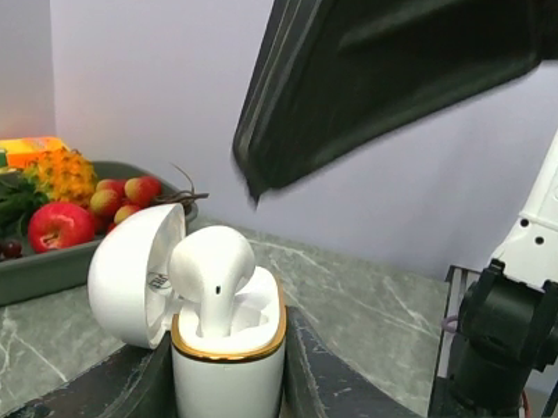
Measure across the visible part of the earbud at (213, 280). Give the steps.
True size ≈ 1.6 cm
Opposite edges: (169, 264), (238, 290)
Apparent size = √((238 − 169)² + (290 − 264)²) = 74 px
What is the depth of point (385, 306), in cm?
69.1
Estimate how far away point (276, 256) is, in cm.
77.8
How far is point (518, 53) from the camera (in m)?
0.135
